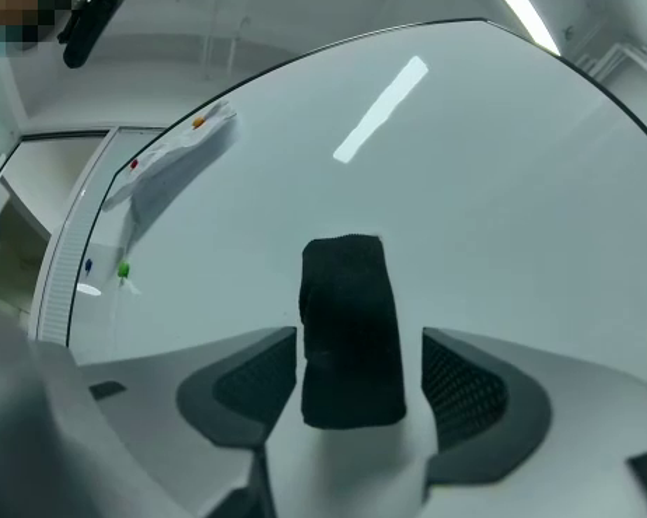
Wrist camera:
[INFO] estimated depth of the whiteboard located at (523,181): 13 cm
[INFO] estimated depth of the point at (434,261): 14 cm
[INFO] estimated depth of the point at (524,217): 12 cm
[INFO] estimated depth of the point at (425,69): 22 cm
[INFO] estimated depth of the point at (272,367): 8 cm
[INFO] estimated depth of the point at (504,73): 17 cm
